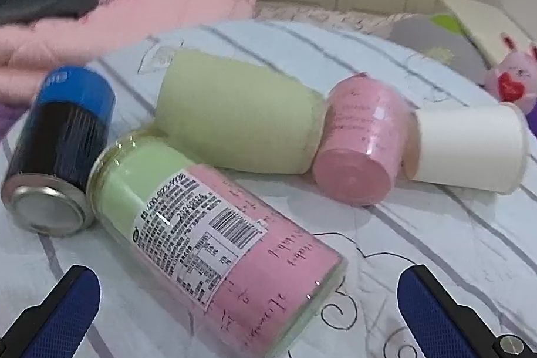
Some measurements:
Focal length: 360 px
[request] If I put my fingers on the left side of the pink cup @ x=363, y=145, from the camera's view, are they between the pink cup @ x=363, y=145 and the pale green cup @ x=236, y=113?
[reply] yes
[request] If only the left half of the picture were blacked out, would the pink cup @ x=363, y=145 be mostly blacked out too?
[reply] no
[request] Suppose I mirror this picture across its vertical axis. Would the striped cloth @ x=458, y=246 then appear on the left or right?
[reply] left
